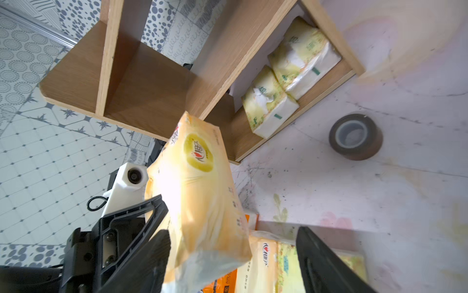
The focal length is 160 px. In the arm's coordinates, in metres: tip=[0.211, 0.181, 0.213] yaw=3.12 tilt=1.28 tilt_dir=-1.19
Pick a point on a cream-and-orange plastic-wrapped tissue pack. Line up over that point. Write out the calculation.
Cream-and-orange plastic-wrapped tissue pack: pixel (189, 173)
Where the gripper would land: (240, 237)
Error right in the image ≈ -0.016 m
Error up in the image ≈ 0.036 m
Image right, in the arm's axes = (cos(yaw), sin(yaw)) = (cos(3.12), sin(3.12)) = (-1.000, 0.022)
Image up, in the arm's axes = (-sin(yaw), cos(yaw)) = (-0.022, -1.000)
Move = error right · image right + error up · image up = -0.016 · (-1.000, 0.022) + 0.036 · (-0.022, -1.000) = (0.015, -0.036) m
Goal = tip + move = (0.211, 0.181) + (0.015, -0.036) = (0.226, 0.145) m
Distance to move = √(0.015² + (-0.036)²) = 0.039 m
Lined up before moving (within 0.02 m)? 0.039 ≥ 0.02, so no
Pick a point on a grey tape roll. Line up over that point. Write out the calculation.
Grey tape roll: pixel (355, 137)
Where the gripper would land: (240, 237)
Error right in the image ≈ 0.045 m
Error up in the image ≈ 0.120 m
Image right, in the arm's axes = (cos(yaw), sin(yaw)) = (cos(3.12), sin(3.12)) = (-1.000, 0.022)
Image up, in the arm's axes = (-sin(yaw), cos(yaw)) = (-0.022, -1.000)
Move = error right · image right + error up · image up = 0.045 · (-1.000, 0.022) + 0.120 · (-0.022, -1.000) = (-0.048, -0.119) m
Goal = tip + move = (0.211, 0.181) + (-0.048, -0.119) = (0.163, 0.062) m
Distance to move = √((-0.048)² + (-0.119)²) = 0.128 m
Lined up before moving (within 0.02 m)? 0.128 ≥ 0.02, so no
